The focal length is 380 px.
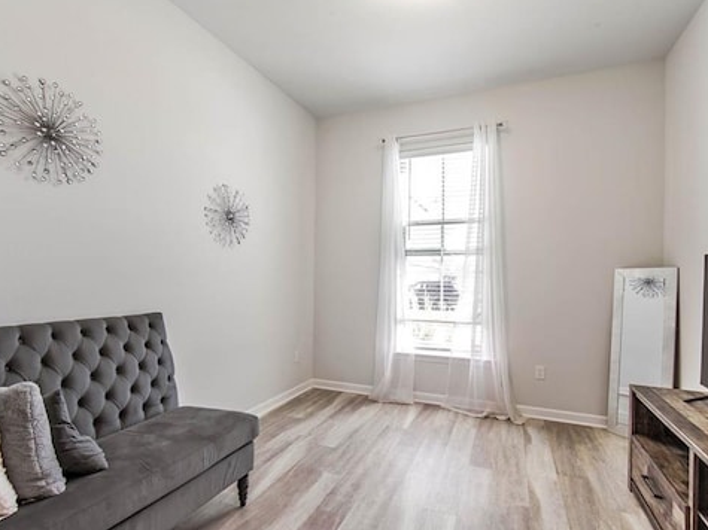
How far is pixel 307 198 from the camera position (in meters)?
4.16

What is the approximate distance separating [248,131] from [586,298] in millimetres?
3180

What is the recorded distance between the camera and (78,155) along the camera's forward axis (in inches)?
80.5

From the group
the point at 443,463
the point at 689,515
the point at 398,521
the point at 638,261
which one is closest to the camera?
the point at 689,515

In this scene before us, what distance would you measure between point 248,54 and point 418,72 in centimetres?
140

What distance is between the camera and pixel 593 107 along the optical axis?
3.19 metres

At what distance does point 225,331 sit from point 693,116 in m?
3.62

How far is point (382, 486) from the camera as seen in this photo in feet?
7.29

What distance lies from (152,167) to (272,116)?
1459 millimetres

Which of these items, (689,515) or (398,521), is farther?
(398,521)

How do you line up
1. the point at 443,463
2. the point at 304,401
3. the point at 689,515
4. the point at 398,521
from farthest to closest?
the point at 304,401
the point at 443,463
the point at 398,521
the point at 689,515

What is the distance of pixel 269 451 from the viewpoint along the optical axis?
265 centimetres

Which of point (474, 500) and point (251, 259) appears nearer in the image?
point (474, 500)

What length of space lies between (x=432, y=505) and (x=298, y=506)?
721 mm

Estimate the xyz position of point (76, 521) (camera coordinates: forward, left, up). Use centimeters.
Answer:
(124, 89, -83)

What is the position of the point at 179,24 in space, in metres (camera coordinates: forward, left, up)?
(2.66, 1.16, 1.61)

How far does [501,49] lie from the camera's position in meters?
2.96

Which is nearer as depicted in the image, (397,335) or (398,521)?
(398,521)

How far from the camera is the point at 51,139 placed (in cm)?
193

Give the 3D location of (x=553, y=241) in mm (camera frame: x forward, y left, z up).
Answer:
(3285, -1741, 197)

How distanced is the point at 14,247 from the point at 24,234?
8 cm

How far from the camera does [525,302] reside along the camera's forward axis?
337 centimetres

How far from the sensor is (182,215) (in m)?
2.67
